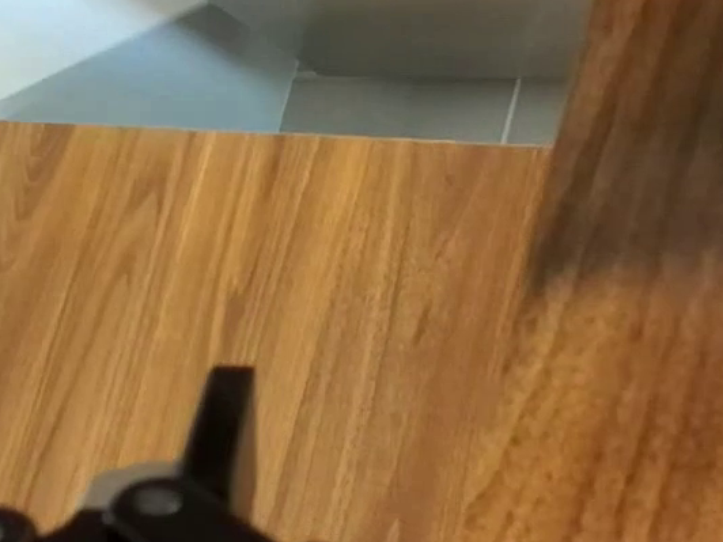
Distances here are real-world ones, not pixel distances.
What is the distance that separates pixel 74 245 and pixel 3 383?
4.26 inches

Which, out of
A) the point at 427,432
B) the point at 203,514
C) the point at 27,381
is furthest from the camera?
the point at 27,381

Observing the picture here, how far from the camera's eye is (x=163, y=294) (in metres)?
0.61

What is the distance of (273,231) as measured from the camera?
56.3 centimetres

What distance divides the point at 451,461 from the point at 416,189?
141mm

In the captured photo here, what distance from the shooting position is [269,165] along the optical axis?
1.903ft

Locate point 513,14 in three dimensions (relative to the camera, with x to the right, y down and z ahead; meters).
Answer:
(0.111, -0.188, 0.739)

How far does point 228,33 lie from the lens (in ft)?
3.30

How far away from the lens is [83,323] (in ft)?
2.11

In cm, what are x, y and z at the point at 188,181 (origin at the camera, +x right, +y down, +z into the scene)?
(-10.8, -5.6, 62.0)

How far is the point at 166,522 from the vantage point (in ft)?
0.36

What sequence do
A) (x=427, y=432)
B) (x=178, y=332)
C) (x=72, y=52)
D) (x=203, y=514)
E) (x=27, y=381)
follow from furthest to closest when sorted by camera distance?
1. (x=72, y=52)
2. (x=27, y=381)
3. (x=178, y=332)
4. (x=427, y=432)
5. (x=203, y=514)

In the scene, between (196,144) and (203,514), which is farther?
(196,144)

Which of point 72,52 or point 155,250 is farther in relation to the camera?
point 72,52

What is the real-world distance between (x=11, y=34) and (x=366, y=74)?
13.03 inches

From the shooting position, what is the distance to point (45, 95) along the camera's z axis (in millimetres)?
856

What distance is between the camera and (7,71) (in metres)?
0.83

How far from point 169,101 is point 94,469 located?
458 mm

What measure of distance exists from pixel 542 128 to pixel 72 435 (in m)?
0.50

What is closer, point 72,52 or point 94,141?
point 94,141

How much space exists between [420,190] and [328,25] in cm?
39.6

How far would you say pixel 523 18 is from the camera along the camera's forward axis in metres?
0.74

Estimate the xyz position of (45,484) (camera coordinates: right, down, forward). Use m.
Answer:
(-0.201, 0.136, 0.625)
